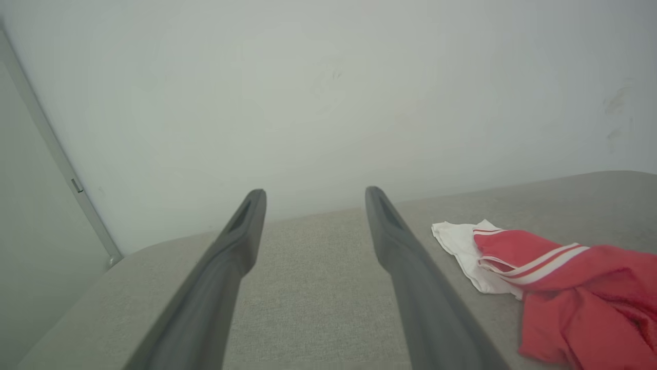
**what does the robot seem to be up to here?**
It looks like the open gripper is getting ready to pick up or fold some fabric.

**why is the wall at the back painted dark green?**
it's not, the wall is whitish

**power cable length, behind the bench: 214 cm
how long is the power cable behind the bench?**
The power cable behind the bench is 214 cm long.

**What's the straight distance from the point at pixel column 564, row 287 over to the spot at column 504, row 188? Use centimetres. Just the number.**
33.6

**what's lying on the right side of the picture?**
crumpled red and white cloth

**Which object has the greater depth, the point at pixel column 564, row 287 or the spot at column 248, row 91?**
spot at column 248, row 91

